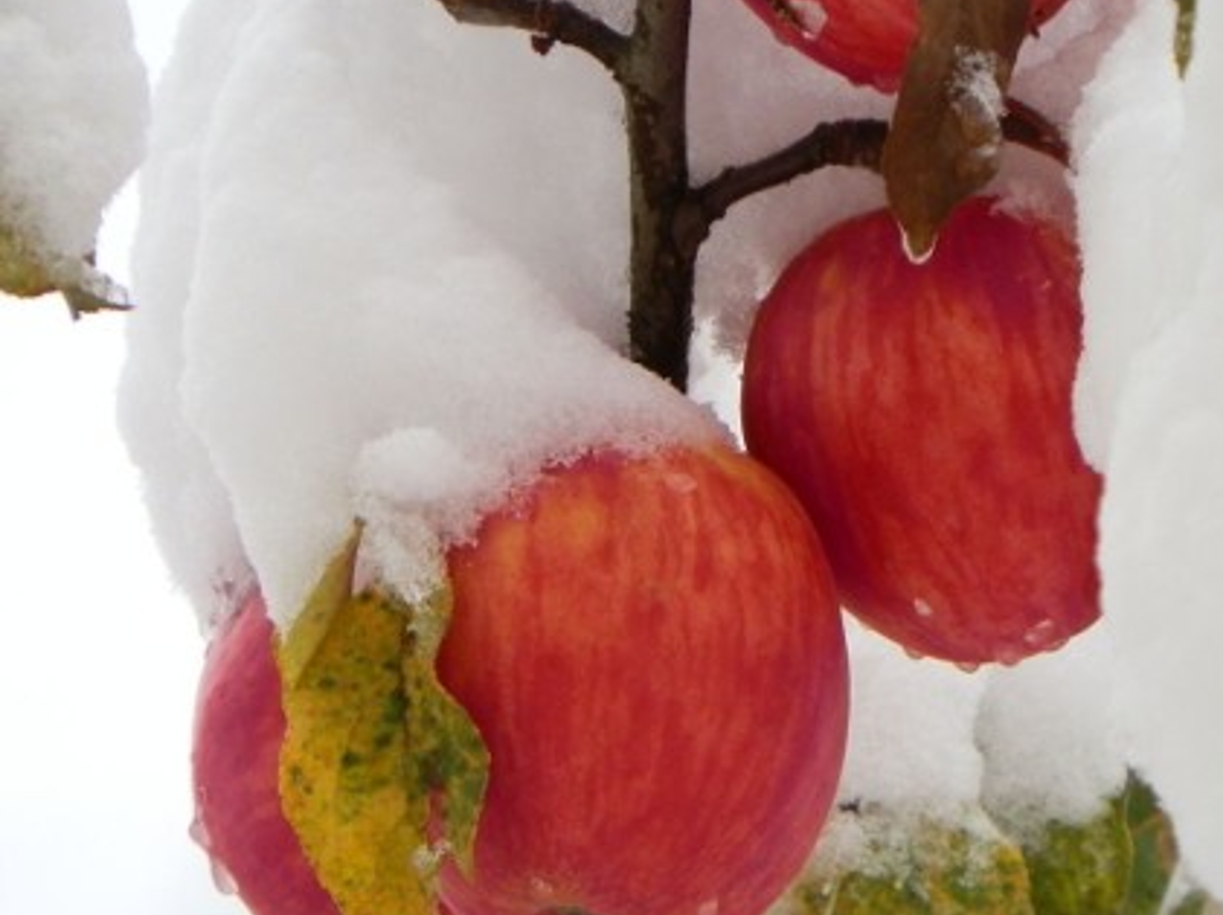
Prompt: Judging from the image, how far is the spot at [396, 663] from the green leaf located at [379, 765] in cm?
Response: 1.5 cm

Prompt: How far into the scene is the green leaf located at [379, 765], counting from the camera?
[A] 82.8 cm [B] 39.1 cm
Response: B

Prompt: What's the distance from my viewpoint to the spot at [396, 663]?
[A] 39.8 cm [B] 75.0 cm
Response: A

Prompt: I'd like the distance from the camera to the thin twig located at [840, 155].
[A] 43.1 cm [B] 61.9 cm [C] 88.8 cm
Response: A

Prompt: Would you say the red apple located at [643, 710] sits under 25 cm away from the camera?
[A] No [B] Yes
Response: A

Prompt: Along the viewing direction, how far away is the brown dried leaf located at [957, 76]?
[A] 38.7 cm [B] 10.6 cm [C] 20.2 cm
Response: A

